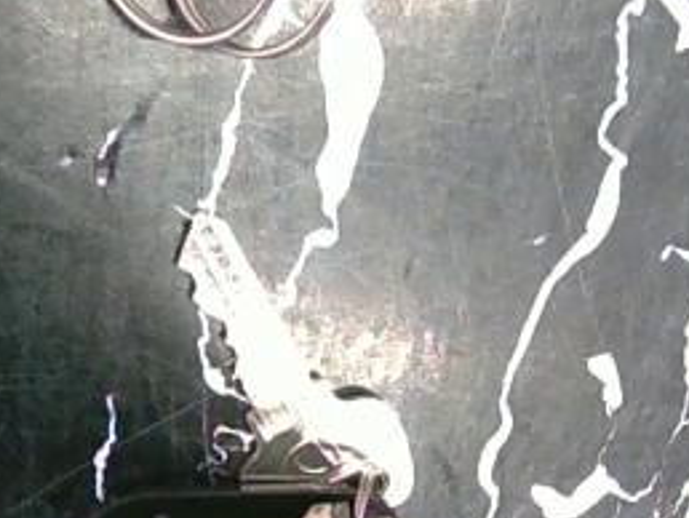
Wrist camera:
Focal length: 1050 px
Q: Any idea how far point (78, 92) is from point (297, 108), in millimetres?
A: 26 mm
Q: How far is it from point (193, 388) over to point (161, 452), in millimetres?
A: 10 mm
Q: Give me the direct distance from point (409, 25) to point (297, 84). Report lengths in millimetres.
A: 16 mm
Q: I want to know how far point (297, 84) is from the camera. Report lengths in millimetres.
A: 133 mm
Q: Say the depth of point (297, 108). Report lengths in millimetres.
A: 133 mm
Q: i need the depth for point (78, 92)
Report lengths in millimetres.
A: 123 mm
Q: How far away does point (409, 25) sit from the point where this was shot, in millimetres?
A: 136 mm
